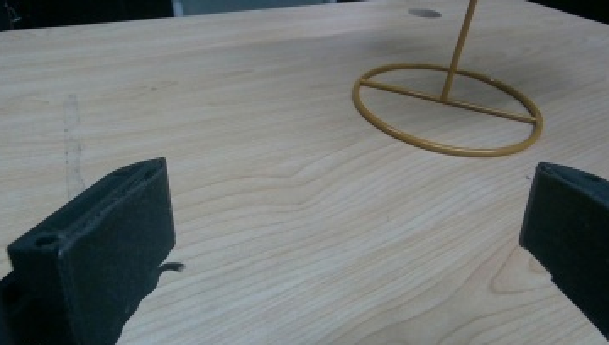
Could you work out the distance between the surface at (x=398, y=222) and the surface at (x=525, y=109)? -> Around 20.0 cm.
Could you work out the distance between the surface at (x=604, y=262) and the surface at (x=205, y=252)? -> Around 16.3 cm.
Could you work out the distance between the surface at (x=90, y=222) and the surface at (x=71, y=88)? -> Around 31.4 cm.
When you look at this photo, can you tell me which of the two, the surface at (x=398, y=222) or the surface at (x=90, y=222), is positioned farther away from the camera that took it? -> The farther one is the surface at (x=398, y=222).
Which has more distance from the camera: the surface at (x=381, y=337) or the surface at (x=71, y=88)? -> Looks like the surface at (x=71, y=88).
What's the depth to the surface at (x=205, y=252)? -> 18.8 cm from the camera.
